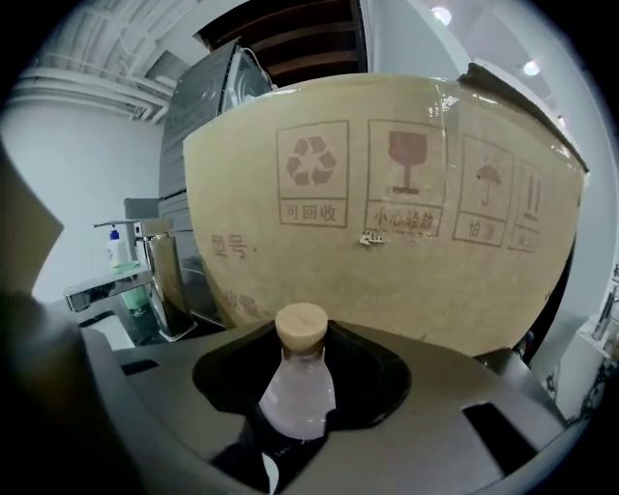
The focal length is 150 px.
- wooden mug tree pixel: No wooden mug tree in this image
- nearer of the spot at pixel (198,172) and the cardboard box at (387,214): The cardboard box at (387,214)
